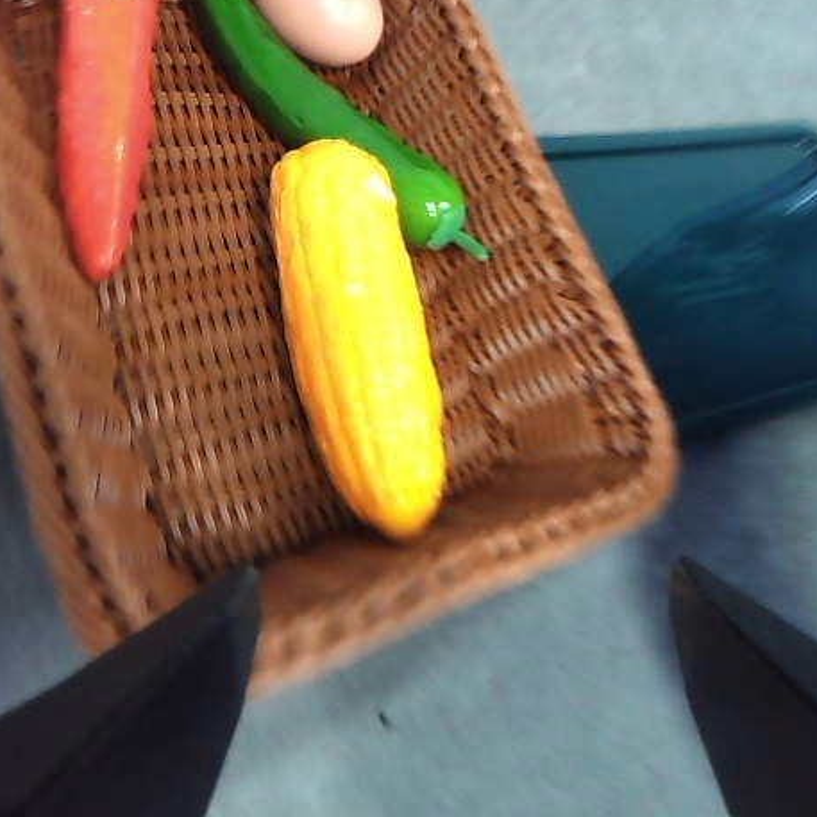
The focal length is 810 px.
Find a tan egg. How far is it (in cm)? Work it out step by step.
Location: (315, 2)
Opposite edges: (263, 13), (381, 13)
Size in the image = 381 − 263 = 118 px
Physical size ≈ 4.8 cm
Depth = focal length × physical size / size in the image = 810 × 4.8 / 118 = 32.9 cm
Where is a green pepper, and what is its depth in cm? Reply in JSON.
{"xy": [331, 109], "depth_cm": 31.8}
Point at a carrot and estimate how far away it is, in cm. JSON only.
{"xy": [106, 104], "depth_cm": 27.2}
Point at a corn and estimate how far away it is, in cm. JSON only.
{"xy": [356, 335], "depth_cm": 26.0}
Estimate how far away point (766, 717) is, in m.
0.09
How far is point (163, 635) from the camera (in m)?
0.10
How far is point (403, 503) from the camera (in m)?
0.26
